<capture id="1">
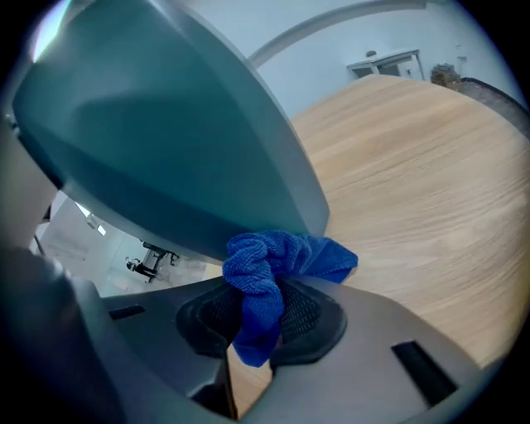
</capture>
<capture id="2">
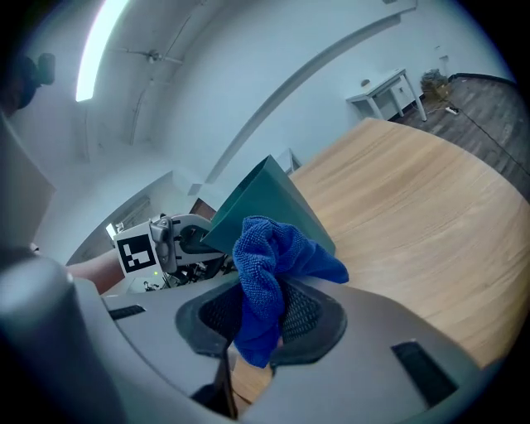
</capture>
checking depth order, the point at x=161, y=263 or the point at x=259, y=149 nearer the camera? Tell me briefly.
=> the point at x=161, y=263
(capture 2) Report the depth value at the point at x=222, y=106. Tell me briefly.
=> Approximately 1578 millimetres.
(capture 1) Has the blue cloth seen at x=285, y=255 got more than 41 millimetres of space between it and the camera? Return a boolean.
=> true
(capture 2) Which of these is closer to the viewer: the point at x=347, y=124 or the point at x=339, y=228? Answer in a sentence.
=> The point at x=339, y=228 is nearer.
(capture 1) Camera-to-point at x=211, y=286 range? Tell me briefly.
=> Somewhere near 72 millimetres.
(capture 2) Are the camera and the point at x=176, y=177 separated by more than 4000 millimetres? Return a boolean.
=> false
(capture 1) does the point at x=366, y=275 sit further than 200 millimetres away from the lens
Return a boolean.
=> false
